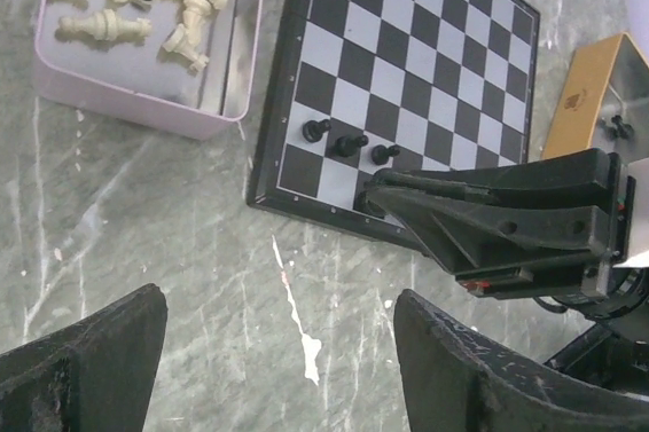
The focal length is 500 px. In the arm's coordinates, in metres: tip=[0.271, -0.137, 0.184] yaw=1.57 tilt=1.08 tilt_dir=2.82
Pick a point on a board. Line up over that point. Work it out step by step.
Board: pixel (405, 60)
Going straight down, the gripper lands at: (136, 288)
Offset right in the picture ≈ 0.203 m
Offset up in the picture ≈ 0.189 m
Picture right, in the arm's axes = (cos(yaw), sin(yaw)) = (cos(1.57), sin(1.57)) = (0.001, 1.000)
Picture up, in the arm's axes = (-sin(yaw), cos(yaw)) = (-1.000, 0.001)
Move = offset right × picture right + offset up × picture up = 0.203 × (0.001, 1.000) + 0.189 × (-1.000, 0.001) = (-0.189, 0.203) m
Goal = tip + move = (0.271, -0.137) + (-0.189, 0.203) = (0.082, 0.066) m
Distance to move = √((-0.189)² + 0.203²) = 0.277 m
Lined up already (within 0.02 m)? 0.277 ≥ 0.02, so no
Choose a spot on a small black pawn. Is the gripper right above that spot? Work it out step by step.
Small black pawn: pixel (314, 128)
Going straight down, the gripper lands at: (136, 288)
Offset right in the picture ≈ 0.112 m
Offset up in the picture ≈ 0.113 m
Picture right, in the arm's axes = (cos(yaw), sin(yaw)) = (cos(1.57), sin(1.57)) = (0.001, 1.000)
Picture up, in the arm's axes = (-sin(yaw), cos(yaw)) = (-1.000, 0.001)
Move = offset right × picture right + offset up × picture up = 0.112 × (0.001, 1.000) + 0.113 × (-1.000, 0.001) = (-0.113, 0.112) m
Goal = tip + move = (0.271, -0.137) + (-0.113, 0.112) = (0.158, -0.025) m
Distance to move = √((-0.113)² + 0.112²) = 0.159 m
Lined up (within 0.02 m)? 0.159 ≥ 0.02, so no
